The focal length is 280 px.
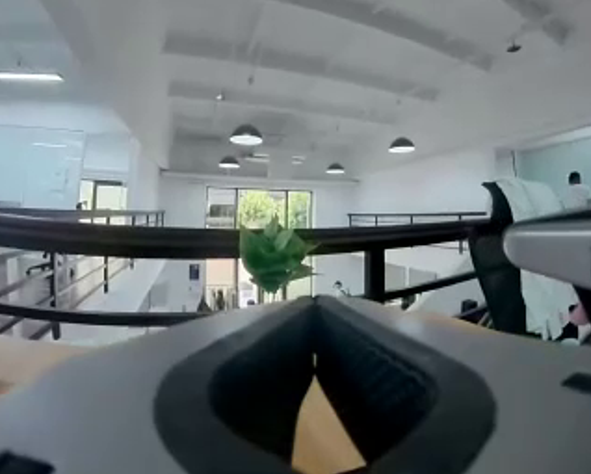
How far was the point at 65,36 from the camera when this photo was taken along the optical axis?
1.256 metres

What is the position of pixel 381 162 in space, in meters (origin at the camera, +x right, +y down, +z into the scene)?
(2.005, -1.657, 6.119)

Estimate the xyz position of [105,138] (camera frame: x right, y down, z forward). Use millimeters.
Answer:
(-3389, -1546, 4203)

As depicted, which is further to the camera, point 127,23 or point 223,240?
point 127,23

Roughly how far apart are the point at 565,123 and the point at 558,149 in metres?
1.143

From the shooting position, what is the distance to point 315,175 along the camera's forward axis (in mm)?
6533

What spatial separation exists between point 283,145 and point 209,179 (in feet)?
6.052

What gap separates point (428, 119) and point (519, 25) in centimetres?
266.7

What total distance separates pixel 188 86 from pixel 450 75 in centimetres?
489.3

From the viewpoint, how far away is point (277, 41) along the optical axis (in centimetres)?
345.3

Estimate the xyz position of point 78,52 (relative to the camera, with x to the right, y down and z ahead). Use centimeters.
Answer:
(-166.5, -125.0, 149.2)

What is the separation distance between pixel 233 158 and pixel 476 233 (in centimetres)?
567.9

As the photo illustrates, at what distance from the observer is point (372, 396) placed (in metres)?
0.085

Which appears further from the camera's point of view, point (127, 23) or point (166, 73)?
point (166, 73)

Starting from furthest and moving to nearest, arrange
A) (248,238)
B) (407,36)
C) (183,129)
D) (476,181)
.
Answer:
(183,129) → (476,181) → (407,36) → (248,238)

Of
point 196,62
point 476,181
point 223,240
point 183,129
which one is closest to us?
point 223,240

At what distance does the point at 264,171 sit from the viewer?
6279mm

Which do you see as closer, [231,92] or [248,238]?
[248,238]

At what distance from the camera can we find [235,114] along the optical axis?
5.317 m

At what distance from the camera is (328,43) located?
3.456 metres

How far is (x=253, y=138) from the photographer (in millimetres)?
3960

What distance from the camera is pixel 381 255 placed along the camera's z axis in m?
0.927

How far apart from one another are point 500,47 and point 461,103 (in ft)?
4.571
